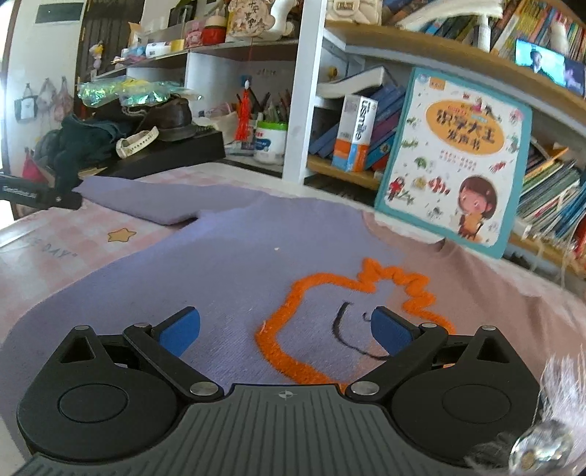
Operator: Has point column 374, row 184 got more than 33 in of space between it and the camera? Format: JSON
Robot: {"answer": false}
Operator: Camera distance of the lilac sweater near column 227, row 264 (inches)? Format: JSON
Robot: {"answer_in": 9.5}
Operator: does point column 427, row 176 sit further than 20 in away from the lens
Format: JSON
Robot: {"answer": false}
